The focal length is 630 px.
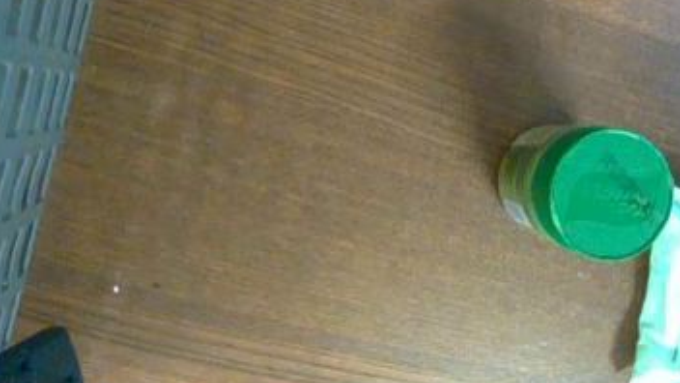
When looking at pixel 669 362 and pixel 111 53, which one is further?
pixel 669 362

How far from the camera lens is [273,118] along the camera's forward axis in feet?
1.214

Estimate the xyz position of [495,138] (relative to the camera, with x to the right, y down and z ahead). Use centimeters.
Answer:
(9.6, -3.3, 38.0)

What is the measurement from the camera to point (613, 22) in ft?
1.234

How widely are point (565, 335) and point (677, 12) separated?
219mm

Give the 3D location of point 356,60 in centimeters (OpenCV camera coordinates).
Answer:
(1.0, -7.8, 36.9)

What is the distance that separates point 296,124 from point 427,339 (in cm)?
15.3

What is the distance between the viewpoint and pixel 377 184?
1.240ft

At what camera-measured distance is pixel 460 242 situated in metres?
0.385

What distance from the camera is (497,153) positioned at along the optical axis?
38.1cm

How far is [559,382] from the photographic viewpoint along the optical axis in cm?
39.9

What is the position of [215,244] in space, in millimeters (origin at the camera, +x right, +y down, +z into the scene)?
(-71, 30, 376)

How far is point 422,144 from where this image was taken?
1.237ft

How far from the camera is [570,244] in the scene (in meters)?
0.305

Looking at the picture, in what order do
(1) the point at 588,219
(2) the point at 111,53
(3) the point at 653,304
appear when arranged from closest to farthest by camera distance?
1. (1) the point at 588,219
2. (2) the point at 111,53
3. (3) the point at 653,304

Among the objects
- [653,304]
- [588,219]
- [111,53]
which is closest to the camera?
[588,219]

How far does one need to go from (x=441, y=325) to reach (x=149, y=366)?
6.79 inches

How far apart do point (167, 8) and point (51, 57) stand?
8.5cm

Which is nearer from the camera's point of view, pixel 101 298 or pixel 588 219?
pixel 588 219

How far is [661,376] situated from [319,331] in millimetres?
218

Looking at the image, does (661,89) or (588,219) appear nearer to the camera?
(588,219)

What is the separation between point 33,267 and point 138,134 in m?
0.094

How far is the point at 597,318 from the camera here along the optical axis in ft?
1.300
